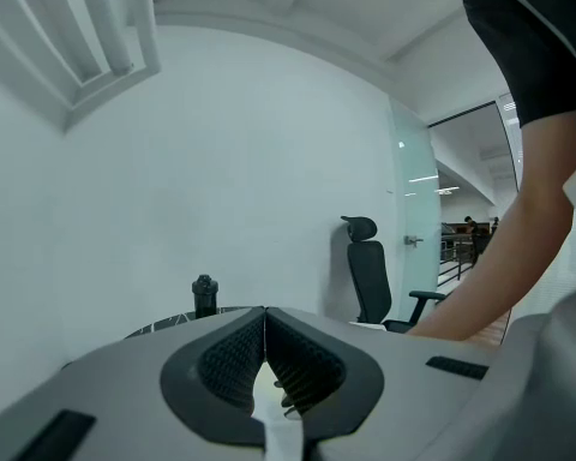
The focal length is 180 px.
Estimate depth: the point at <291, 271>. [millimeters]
1117

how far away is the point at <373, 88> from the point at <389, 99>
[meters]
0.271

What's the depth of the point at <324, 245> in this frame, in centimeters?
123.7

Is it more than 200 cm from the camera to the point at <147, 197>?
no

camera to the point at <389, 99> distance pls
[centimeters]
174.6

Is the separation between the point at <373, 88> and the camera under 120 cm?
no

